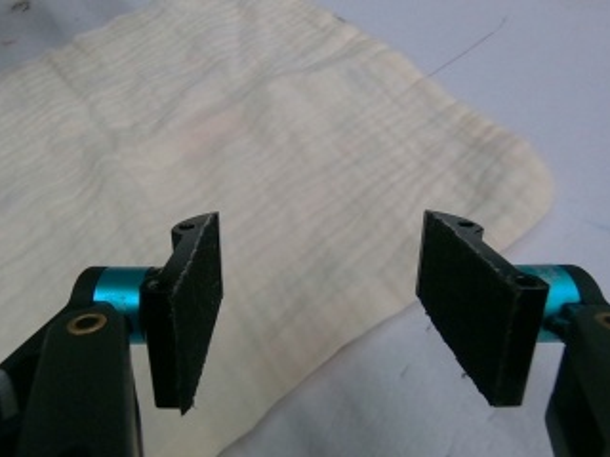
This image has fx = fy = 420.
(1) Check if point (63, 416) is closer to camera than point (458, 111).
Solution: Yes.
(2) Report the depth value at point (283, 181). No need to be exact.
Solution: 19 cm.
(3) Verify: point (574, 294) has smaller depth from the camera than point (355, 324).
Solution: Yes.
(4) Tell me the distance from the camera to point (355, 231). No need to be exact.
Solution: 18 cm.
(5) Where along the depth axis is point (292, 179), counting from the camera? No need to be exact.
Solution: 20 cm.
(6) Calculate the distance from point (355, 231) to point (63, 416). No need to be exact.
Solution: 14 cm.
